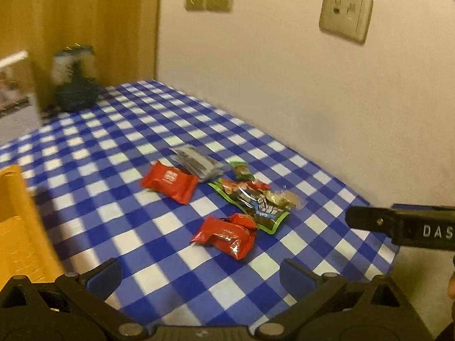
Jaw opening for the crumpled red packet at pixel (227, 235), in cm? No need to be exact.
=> 6 cm.
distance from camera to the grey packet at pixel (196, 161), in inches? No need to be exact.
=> 14 in.
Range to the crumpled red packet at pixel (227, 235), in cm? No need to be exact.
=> 25 cm.
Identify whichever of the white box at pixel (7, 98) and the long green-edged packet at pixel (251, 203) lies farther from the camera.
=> The white box.
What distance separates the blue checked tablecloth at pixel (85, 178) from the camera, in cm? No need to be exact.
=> 34 cm.
